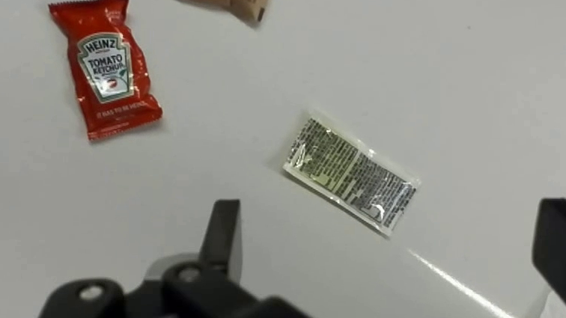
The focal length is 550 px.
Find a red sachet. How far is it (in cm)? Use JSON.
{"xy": [106, 57], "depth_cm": 27.6}
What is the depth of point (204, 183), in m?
0.300
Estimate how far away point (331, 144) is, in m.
0.311
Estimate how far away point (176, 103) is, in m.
0.293
